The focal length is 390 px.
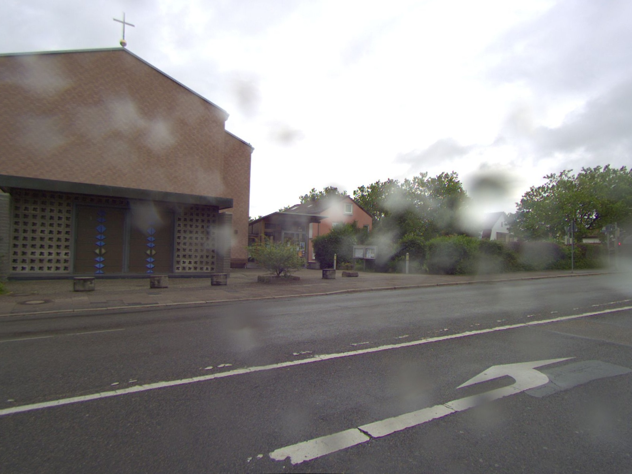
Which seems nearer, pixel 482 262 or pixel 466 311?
pixel 466 311

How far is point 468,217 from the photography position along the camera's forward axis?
4677 cm

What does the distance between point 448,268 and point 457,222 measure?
27.1 m

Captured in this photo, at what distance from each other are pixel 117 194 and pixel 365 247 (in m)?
15.5

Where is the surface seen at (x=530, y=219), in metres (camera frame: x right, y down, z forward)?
(28.29, -2.23, 52.05)

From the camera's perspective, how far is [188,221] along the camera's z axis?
20143 mm

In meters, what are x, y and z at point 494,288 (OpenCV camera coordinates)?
(5.91, 1.65, 13.02)

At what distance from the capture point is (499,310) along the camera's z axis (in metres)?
8.56

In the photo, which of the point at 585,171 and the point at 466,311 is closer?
the point at 466,311

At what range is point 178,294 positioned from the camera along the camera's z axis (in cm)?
1145

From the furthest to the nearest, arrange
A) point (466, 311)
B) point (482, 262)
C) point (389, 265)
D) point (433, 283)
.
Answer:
1. point (389, 265)
2. point (482, 262)
3. point (433, 283)
4. point (466, 311)

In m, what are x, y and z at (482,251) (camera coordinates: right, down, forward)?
(9.94, 0.84, 23.48)

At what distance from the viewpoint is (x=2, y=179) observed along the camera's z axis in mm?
14799

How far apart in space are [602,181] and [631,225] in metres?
6.88

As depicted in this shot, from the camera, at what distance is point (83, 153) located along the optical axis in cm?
2044

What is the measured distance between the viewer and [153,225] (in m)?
19.2

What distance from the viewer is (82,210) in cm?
1743

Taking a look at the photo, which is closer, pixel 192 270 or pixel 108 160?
pixel 192 270

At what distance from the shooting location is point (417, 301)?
9.87m

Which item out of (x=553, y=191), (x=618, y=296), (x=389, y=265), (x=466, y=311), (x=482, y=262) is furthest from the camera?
(x=553, y=191)

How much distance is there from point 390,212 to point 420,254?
2557cm

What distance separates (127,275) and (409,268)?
15.3 meters

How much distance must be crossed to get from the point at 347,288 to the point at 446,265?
389 inches
